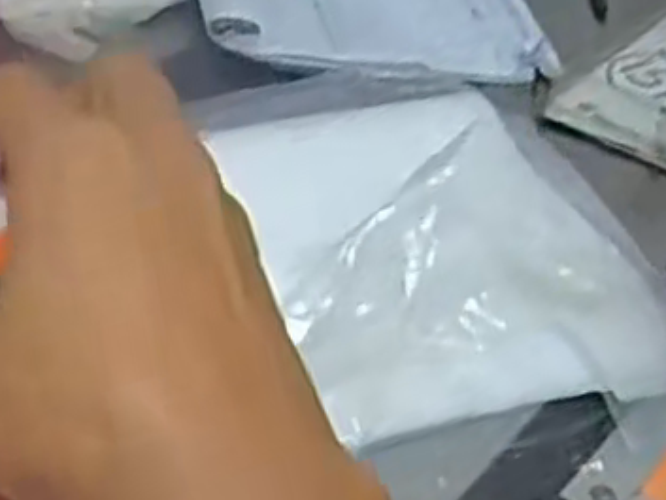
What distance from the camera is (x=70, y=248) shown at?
23.7 centimetres

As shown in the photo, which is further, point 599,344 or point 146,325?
point 599,344

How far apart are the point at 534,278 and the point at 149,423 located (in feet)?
1.036

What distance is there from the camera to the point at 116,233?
0.239 m

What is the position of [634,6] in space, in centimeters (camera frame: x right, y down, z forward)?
(24.0, -19.4, 95.9)

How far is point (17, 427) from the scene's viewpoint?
0.232 m

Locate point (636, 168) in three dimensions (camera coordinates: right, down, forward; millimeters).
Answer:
(164, -44, 649)

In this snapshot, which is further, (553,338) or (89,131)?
(553,338)

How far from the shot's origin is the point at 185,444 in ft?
0.728

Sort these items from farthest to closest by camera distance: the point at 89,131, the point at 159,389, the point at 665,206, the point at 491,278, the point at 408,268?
the point at 665,206
the point at 491,278
the point at 408,268
the point at 89,131
the point at 159,389

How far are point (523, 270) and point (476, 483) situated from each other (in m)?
0.109

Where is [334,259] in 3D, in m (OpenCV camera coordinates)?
(0.001, 0.003, 0.431)

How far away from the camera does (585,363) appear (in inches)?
19.19

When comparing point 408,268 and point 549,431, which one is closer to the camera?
point 408,268

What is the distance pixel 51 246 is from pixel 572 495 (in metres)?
0.282

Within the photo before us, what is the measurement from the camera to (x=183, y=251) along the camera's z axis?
247 millimetres

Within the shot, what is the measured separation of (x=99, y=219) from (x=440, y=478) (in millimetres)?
239

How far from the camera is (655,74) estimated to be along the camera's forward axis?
27.48 inches

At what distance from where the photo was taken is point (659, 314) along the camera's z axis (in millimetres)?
485

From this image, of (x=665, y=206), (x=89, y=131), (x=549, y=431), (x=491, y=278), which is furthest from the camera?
(x=665, y=206)

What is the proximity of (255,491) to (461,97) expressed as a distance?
1.464 ft

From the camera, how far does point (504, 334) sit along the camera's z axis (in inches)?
19.36

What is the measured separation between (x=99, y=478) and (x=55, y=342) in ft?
0.092
